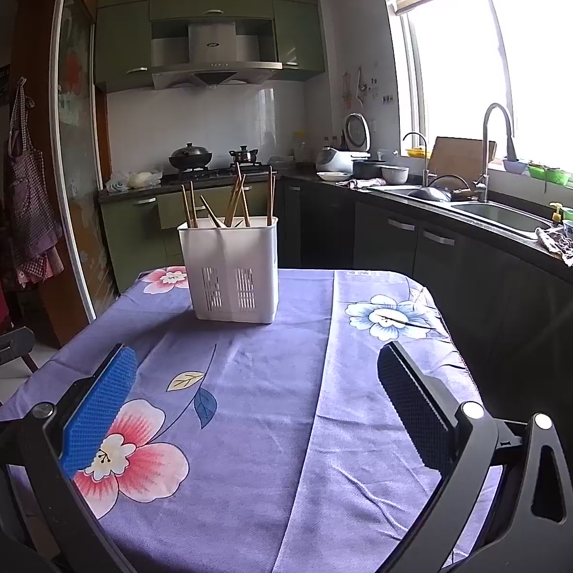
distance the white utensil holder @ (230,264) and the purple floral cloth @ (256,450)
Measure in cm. About 26.0 cm
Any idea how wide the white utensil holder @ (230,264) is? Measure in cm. About 14.0 cm
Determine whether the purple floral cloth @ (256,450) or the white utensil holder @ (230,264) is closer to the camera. The purple floral cloth
